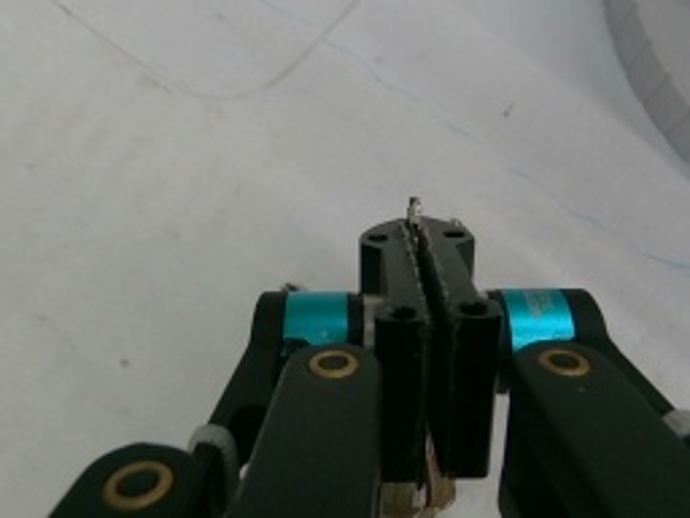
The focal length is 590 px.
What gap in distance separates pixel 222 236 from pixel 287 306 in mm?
71

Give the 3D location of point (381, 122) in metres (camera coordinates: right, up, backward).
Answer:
(0.010, 0.037, -0.159)

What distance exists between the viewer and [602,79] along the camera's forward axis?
155 millimetres

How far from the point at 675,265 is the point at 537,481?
97 mm

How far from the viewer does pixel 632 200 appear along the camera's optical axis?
14.7 cm

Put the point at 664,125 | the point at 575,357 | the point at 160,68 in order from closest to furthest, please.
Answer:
the point at 575,357
the point at 664,125
the point at 160,68

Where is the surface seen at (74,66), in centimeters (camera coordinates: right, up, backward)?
(-8.1, 5.8, -17.4)

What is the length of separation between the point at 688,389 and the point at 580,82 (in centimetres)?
8.2

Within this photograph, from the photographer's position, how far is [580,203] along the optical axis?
14.9 cm

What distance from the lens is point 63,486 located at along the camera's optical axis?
147mm

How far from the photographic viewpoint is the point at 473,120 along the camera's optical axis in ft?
0.514

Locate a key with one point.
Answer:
(416, 211)

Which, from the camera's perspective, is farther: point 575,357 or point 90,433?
point 90,433

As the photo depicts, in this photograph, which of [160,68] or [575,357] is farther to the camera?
[160,68]

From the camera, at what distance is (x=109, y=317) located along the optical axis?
155 millimetres

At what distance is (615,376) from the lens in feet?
0.224

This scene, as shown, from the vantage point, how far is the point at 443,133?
15.7cm

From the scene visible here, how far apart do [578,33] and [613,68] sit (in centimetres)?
1.4
